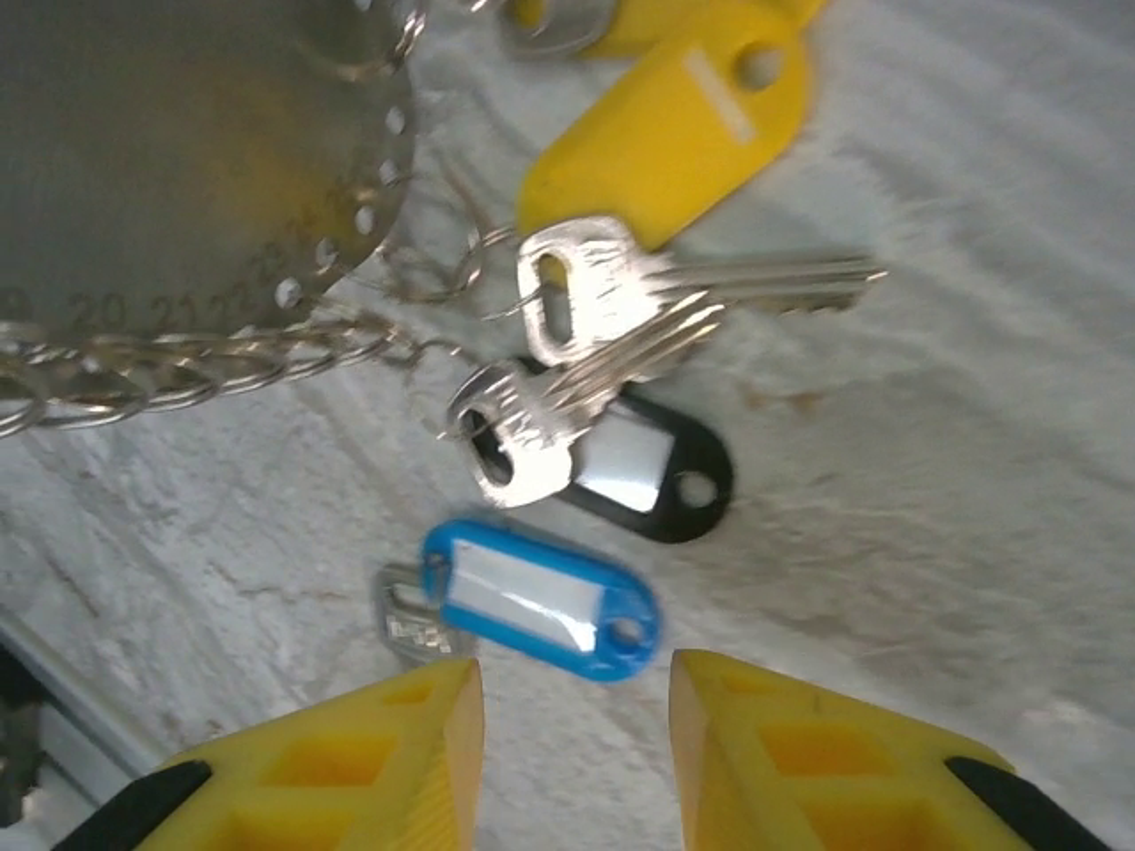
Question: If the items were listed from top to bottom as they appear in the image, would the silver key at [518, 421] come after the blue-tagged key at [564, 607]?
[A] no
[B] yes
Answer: A

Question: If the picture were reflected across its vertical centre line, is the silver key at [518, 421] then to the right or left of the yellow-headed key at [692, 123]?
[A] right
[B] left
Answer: A

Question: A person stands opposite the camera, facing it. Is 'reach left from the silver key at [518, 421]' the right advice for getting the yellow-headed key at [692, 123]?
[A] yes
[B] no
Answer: A

